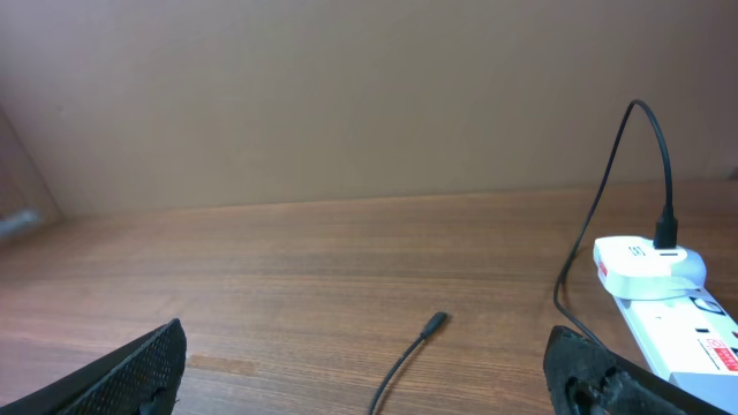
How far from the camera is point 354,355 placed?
34.3 cm

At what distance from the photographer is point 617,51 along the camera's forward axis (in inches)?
18.91

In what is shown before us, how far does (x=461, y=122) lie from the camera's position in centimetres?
57.4

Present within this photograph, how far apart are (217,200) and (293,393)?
549mm

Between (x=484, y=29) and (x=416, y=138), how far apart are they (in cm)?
18.3

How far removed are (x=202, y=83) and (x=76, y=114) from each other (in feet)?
1.092

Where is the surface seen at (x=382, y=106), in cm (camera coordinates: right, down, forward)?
(2.7, -15.9, 59.6)

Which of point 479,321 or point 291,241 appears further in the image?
point 291,241

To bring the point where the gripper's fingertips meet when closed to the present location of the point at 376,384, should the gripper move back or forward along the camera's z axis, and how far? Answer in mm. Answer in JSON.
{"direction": "forward", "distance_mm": 215}

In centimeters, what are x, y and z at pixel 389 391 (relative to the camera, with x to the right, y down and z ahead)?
(1.9, 15.0, 30.1)

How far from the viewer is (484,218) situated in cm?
53.1

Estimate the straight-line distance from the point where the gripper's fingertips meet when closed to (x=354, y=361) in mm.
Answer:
263

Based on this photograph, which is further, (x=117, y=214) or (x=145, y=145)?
(x=117, y=214)

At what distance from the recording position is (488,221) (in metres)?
0.519

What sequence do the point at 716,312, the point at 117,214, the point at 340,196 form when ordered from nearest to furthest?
the point at 716,312
the point at 340,196
the point at 117,214

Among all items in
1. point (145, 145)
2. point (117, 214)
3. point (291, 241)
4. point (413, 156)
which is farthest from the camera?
point (117, 214)

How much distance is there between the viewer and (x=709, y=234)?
404 mm

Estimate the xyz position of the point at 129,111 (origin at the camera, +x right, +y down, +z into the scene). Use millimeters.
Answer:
(-466, -188, 732)

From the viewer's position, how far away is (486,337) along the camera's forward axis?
33.3 cm

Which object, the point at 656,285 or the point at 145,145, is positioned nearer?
the point at 656,285

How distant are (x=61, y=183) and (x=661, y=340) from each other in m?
1.130

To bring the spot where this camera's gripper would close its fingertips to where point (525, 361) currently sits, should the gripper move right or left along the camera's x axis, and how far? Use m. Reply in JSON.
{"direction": "right", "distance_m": 0.130}

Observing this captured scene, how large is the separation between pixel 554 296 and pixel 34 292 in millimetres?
741

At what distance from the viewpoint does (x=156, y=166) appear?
77.8 cm

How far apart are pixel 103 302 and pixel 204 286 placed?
14.8cm

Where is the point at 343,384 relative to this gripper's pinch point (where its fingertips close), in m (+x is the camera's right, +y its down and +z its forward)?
(-0.019, 0.116, 0.221)

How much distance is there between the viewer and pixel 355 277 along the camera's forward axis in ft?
1.503
